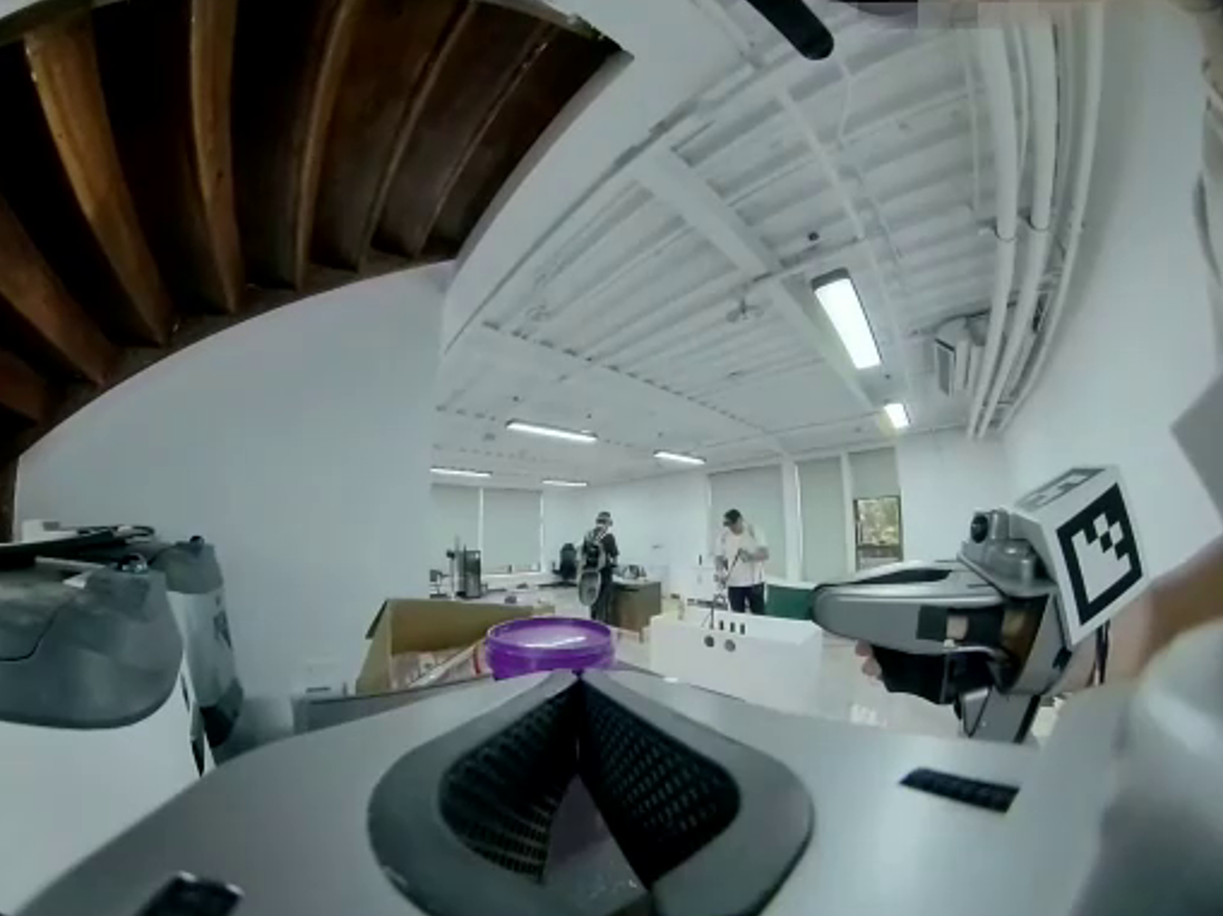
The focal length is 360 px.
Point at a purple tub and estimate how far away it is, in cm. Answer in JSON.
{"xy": [549, 640], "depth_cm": 42.6}
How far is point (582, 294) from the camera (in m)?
2.156
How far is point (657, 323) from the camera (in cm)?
244.0
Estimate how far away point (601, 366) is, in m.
3.115
